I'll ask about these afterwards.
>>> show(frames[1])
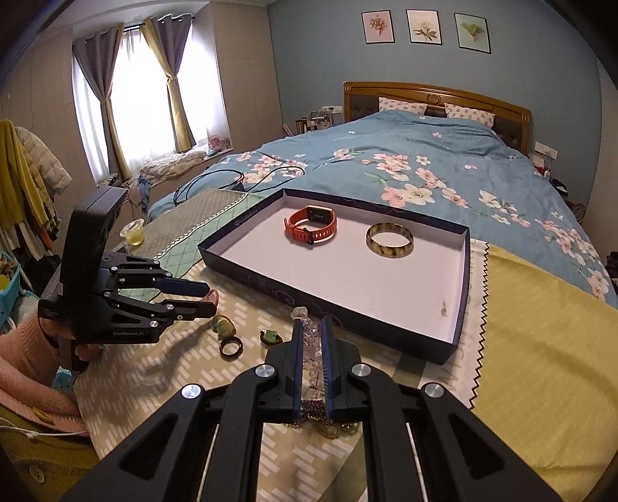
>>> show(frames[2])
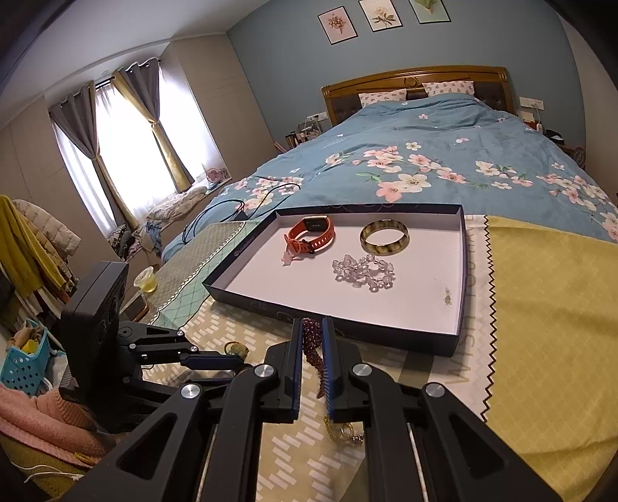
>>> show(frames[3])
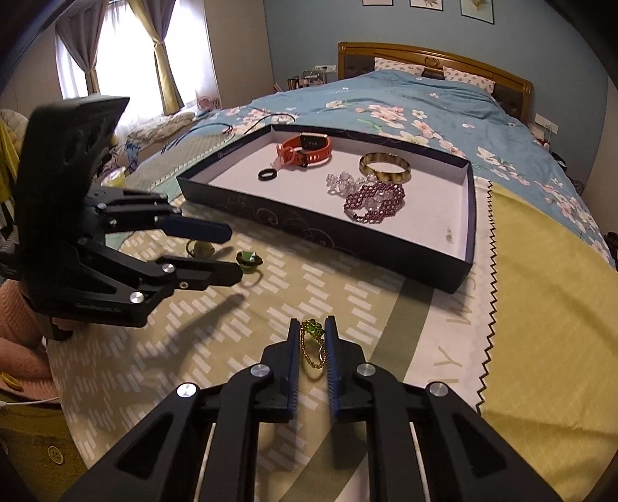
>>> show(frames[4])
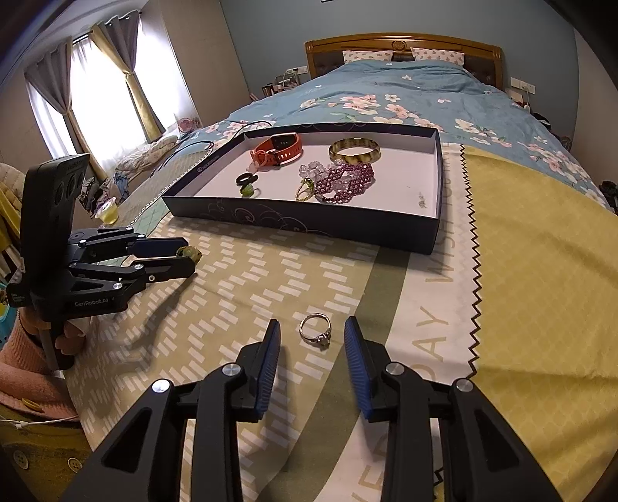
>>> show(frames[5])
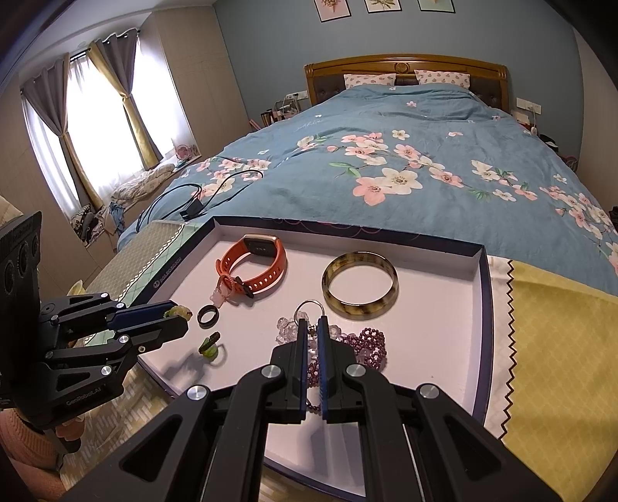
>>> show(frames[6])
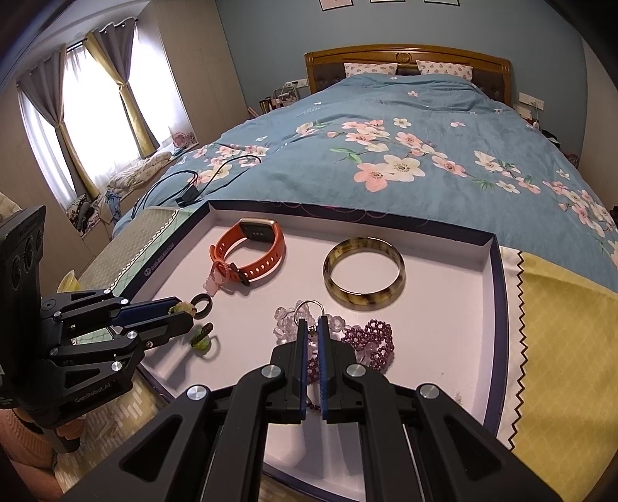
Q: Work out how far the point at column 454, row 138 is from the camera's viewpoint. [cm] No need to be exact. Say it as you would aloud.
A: Fifty-seven centimetres.
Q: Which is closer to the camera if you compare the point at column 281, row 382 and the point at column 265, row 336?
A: The point at column 281, row 382.
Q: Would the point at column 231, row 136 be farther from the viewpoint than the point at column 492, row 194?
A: Yes.
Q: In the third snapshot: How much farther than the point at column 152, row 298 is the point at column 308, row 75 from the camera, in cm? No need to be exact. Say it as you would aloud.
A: One hundred eighty-seven centimetres.
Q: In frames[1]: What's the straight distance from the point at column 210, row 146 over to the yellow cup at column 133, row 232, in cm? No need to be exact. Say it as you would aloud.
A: Two hundred forty-four centimetres.
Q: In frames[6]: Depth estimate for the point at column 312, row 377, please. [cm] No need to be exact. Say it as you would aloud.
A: Thirteen centimetres.
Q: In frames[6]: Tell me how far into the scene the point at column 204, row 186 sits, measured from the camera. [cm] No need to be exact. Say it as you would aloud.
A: Sixty-five centimetres.
